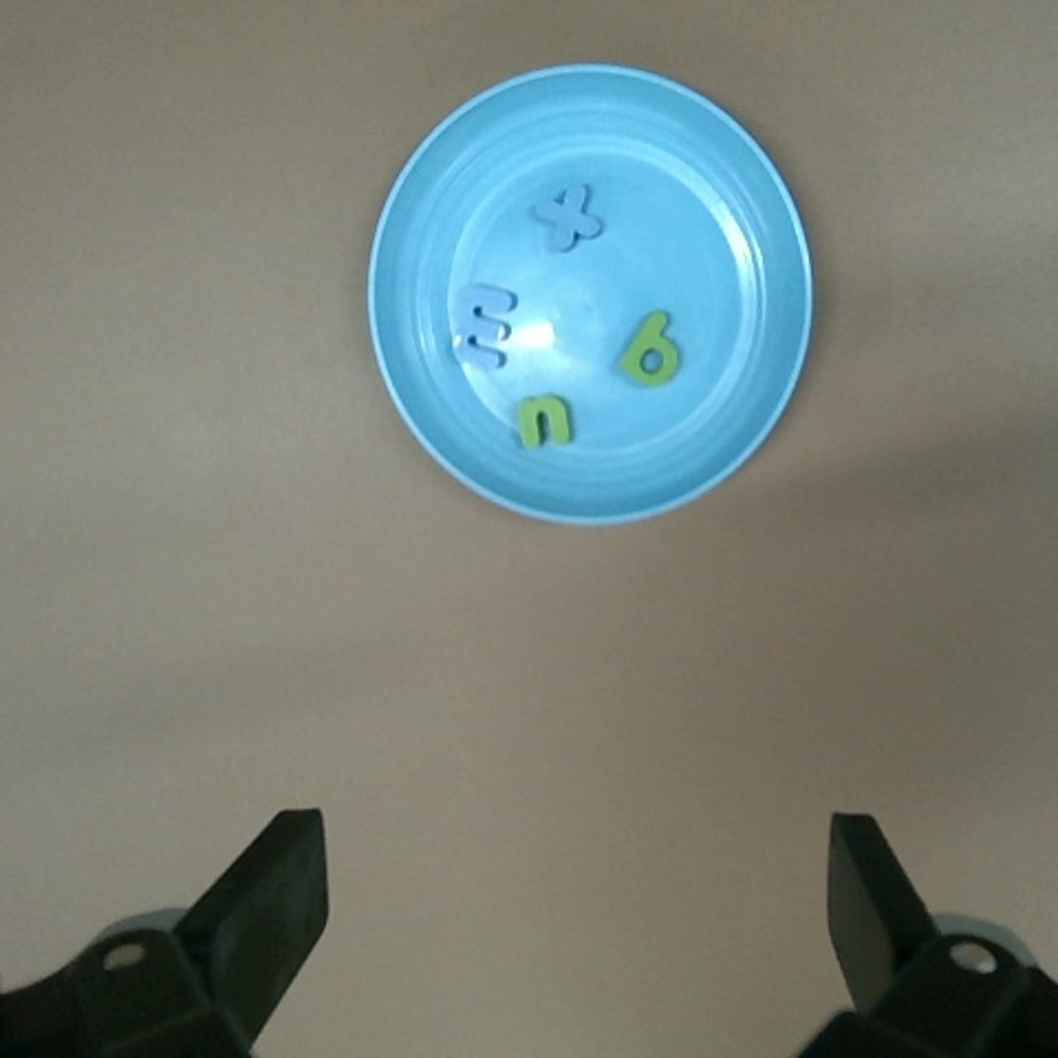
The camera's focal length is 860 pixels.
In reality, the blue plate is 197mm wide.
